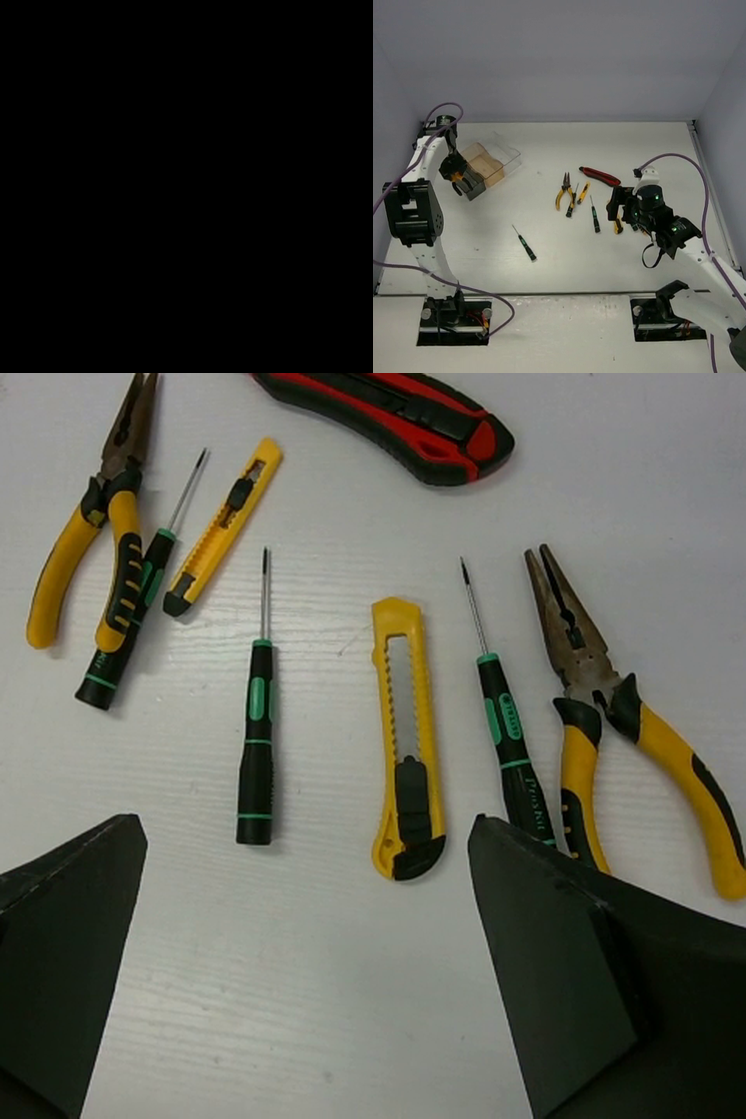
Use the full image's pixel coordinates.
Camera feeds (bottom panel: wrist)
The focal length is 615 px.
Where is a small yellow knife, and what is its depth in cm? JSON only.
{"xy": [223, 521], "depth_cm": 30.6}
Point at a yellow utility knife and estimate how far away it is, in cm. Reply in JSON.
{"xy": [405, 738], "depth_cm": 27.5}
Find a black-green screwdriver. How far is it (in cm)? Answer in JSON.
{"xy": [256, 738], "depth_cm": 28.4}
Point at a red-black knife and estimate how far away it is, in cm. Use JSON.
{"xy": [386, 405], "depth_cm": 28.0}
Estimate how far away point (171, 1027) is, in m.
0.29
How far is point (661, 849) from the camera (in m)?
0.25
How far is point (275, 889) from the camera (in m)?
0.29
